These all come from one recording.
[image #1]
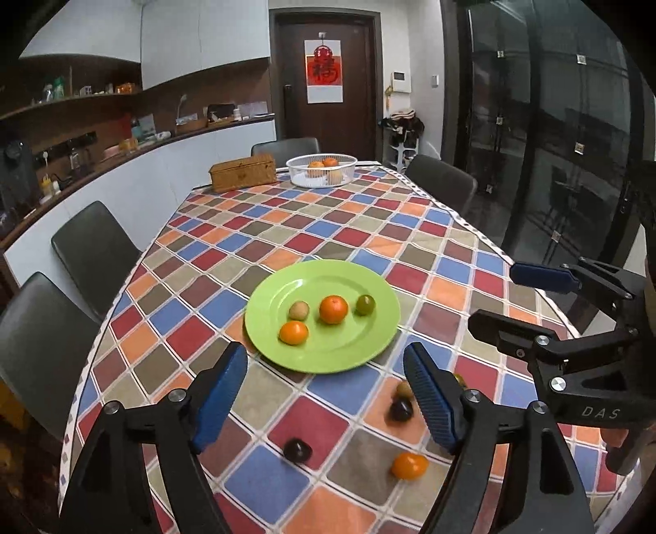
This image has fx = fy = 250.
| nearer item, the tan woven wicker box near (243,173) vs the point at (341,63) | the tan woven wicker box near (243,173) |
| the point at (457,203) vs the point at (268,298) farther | the point at (457,203) |
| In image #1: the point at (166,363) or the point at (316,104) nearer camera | the point at (166,363) |
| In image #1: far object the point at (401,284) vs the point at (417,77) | the point at (417,77) |
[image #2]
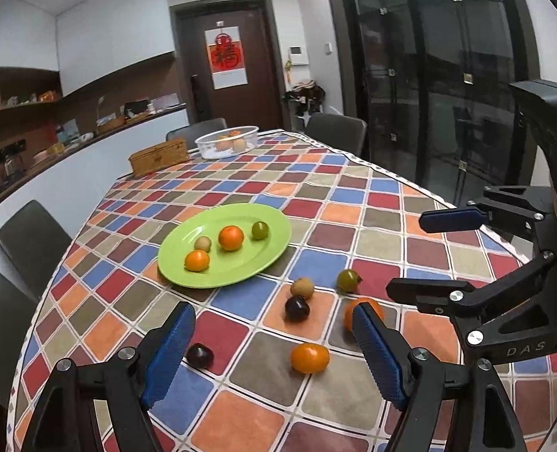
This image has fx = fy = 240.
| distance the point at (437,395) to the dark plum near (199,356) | 21.8 cm |
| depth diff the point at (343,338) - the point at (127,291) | -9.7 cm |
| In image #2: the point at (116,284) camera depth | 34.2 cm |
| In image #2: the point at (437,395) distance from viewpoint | 4.9 cm |
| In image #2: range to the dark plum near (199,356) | 20.8 cm |
